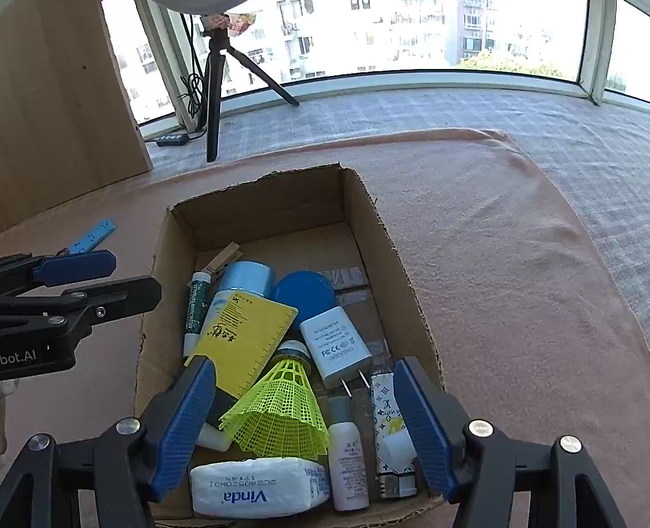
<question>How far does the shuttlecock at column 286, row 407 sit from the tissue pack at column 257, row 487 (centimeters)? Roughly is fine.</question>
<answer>6 centimeters</answer>
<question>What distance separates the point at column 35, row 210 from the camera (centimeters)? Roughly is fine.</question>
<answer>46 centimeters</answer>
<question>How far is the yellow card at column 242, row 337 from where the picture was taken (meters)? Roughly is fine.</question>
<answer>0.22 meters</answer>
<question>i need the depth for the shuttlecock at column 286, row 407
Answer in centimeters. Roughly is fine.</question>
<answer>17 centimeters</answer>
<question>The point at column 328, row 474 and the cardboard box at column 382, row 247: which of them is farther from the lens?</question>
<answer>the cardboard box at column 382, row 247</answer>
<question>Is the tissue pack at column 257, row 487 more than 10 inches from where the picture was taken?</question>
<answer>no</answer>
